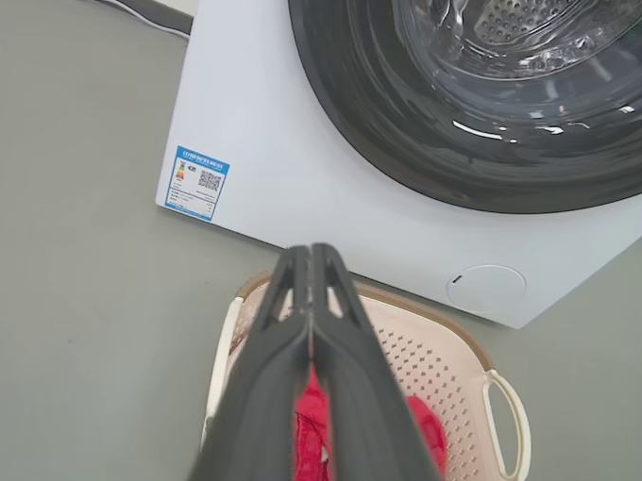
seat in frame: no
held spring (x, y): not found
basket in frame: yes
